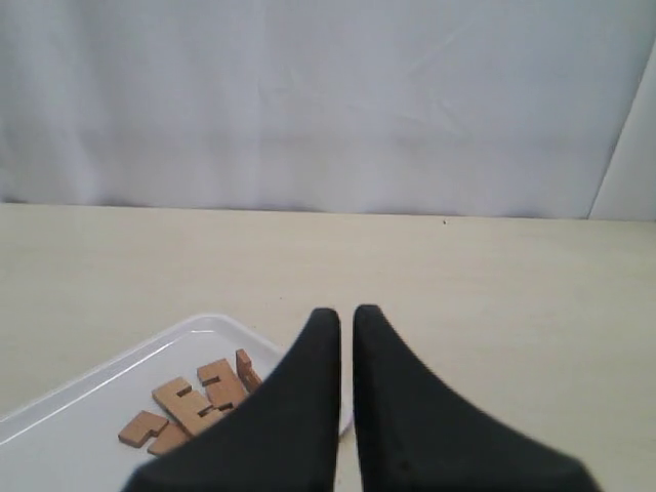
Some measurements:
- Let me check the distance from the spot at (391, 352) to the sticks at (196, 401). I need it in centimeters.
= 33.1
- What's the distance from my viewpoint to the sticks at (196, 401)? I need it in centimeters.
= 38.4
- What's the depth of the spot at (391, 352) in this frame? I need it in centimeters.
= 9.2
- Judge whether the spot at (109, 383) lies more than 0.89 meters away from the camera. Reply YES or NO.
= NO
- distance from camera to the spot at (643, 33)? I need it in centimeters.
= 59.0
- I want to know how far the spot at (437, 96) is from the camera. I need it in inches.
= 25.3
